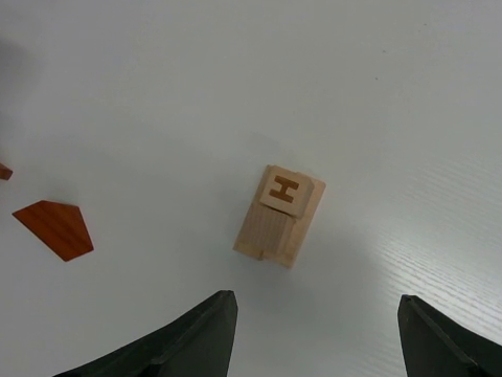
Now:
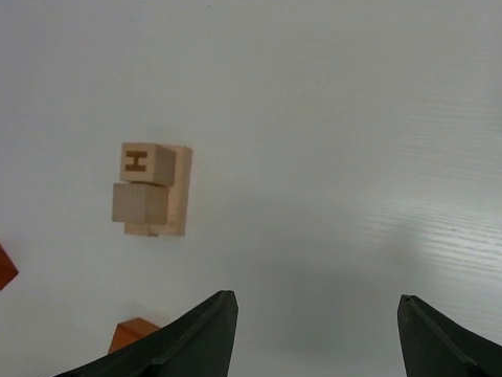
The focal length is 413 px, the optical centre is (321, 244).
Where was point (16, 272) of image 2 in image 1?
[90, 248]
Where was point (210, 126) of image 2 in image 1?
[350, 169]
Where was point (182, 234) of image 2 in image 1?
[290, 266]
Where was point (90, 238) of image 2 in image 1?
[185, 238]
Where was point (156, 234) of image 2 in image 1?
[263, 258]
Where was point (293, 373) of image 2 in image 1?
out of view
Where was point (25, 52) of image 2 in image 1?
[171, 26]
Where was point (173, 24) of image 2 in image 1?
[340, 56]
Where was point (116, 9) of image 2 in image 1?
[285, 19]
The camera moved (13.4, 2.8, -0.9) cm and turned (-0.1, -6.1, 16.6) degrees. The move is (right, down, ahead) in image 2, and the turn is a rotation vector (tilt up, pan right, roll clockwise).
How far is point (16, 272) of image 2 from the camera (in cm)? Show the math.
Match in image 1: (90, 248)
Lens distortion: too large to triangulate
Depth by eye ≈ 38.3 cm
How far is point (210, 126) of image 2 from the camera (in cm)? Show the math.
Match in image 1: (350, 169)
Lens distortion: small
Without the rotation = (350, 169) rotated by (0.1, 6.1, -16.6) degrees = (371, 156)
Disparity in x = 371 − 210 = 161 px
Pixels from centre = 371 − 321 = 50 px
Depth = (focal length × move right − pixels from centre × move ahead) / disparity = (413 × 13.4 − 50 × (-0.9)) / 161 = (5534.2 − (-45)) / 161 = 5579.2 / 161 = 34.7 cm
